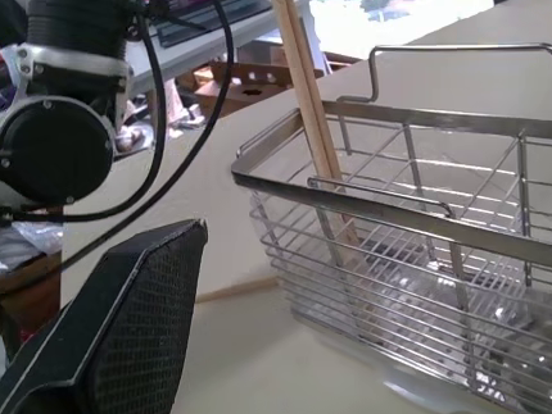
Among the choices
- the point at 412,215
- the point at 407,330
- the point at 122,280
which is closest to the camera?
the point at 122,280

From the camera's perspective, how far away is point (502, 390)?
10.18 inches

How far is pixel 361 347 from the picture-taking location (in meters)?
0.335

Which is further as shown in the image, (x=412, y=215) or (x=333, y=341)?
(x=333, y=341)

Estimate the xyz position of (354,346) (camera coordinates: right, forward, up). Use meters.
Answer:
(0.054, 0.341, -0.095)

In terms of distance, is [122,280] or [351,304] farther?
[351,304]

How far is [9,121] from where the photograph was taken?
0.296 metres

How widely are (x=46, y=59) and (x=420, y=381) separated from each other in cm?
30.0

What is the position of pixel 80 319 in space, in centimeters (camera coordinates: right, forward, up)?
(-2.5, 6.6, -1.4)

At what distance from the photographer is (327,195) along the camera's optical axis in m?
0.232

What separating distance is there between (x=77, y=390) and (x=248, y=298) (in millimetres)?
379

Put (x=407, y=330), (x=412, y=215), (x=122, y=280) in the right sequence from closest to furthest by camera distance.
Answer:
(x=122, y=280) → (x=412, y=215) → (x=407, y=330)

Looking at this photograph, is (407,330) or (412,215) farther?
(407,330)

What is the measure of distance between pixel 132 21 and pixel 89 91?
2.08 inches

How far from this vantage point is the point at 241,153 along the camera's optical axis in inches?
10.64

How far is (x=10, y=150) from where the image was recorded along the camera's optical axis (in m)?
0.297

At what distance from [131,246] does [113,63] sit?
276 mm

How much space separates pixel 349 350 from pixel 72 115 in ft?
0.764

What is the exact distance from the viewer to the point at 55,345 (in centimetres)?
6.3

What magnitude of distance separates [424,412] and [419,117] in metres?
0.178

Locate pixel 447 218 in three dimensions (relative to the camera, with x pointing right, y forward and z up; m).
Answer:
(0.068, 0.195, -0.005)

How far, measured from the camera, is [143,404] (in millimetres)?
70

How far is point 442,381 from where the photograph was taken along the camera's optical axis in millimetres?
293
